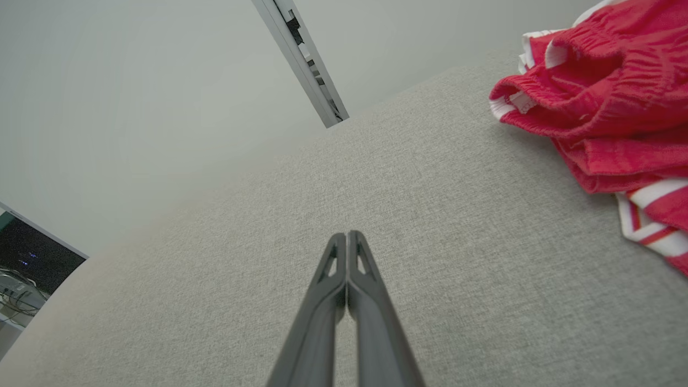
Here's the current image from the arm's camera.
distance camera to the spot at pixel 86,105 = 55 cm
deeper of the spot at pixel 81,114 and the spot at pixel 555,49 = The spot at pixel 81,114
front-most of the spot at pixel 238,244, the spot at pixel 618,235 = The spot at pixel 618,235
